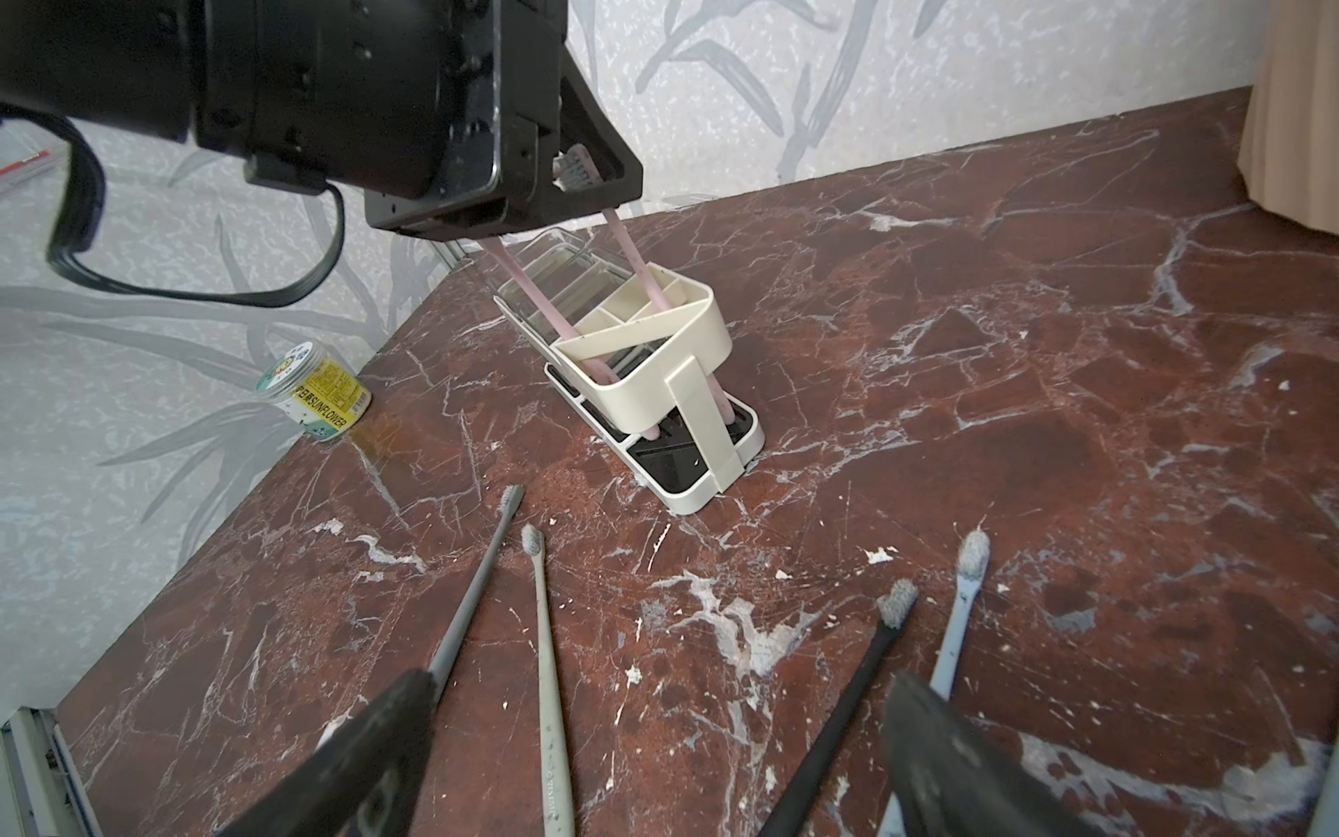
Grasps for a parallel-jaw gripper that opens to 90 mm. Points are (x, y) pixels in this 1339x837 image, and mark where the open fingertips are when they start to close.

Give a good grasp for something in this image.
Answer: [[530, 335], [651, 245]]

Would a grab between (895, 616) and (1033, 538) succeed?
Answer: No

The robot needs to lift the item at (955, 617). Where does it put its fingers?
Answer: [[922, 702], [993, 530]]

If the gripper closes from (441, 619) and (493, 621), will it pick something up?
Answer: Yes

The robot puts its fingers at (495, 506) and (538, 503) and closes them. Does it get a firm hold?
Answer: No

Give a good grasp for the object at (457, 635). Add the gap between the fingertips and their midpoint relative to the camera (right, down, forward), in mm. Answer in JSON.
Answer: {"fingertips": [[461, 573], [514, 579]], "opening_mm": 53, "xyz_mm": [-120, 104, 340]}

